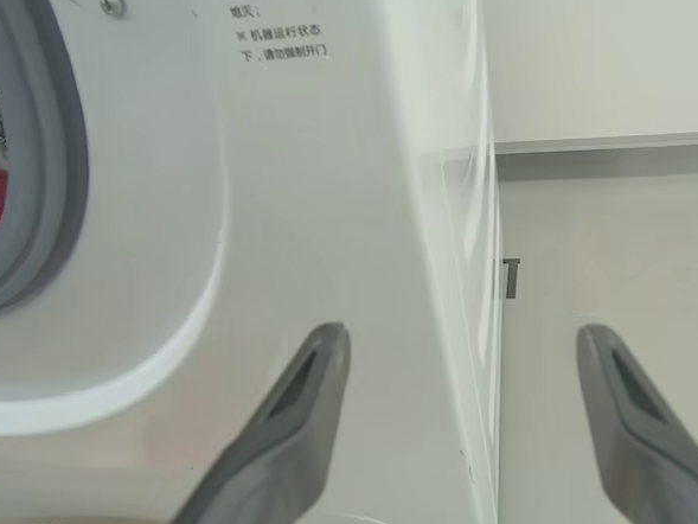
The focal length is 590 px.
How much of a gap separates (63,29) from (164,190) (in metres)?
0.07

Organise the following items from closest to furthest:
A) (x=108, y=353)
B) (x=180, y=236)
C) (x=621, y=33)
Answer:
(x=180, y=236), (x=108, y=353), (x=621, y=33)

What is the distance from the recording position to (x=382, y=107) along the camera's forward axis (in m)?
0.19

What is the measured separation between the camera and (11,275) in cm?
30.1

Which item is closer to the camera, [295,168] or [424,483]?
[295,168]

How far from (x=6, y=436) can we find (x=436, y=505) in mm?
262

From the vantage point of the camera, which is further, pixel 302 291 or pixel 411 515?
pixel 411 515

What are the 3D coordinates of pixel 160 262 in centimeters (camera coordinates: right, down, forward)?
(-8.5, 0.1, 28.1)

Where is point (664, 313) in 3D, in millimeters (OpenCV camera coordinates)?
(352, 58, 609)

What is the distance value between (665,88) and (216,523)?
0.85m

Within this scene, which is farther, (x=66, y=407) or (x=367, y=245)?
(x=66, y=407)

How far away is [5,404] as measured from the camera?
0.38 meters

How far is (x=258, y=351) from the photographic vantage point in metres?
0.28

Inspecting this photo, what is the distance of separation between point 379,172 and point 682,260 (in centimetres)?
61.4

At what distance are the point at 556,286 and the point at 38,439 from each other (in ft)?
1.78

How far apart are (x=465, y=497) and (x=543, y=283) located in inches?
16.15

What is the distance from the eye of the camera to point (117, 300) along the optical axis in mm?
306

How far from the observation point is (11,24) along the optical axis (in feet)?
0.72

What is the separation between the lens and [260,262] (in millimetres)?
245

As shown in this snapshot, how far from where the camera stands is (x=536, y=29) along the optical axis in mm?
737

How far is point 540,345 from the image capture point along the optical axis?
0.61 meters

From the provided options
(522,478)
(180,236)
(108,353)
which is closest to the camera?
(180,236)

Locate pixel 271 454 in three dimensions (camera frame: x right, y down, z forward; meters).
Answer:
(-0.009, 0.024, 0.073)
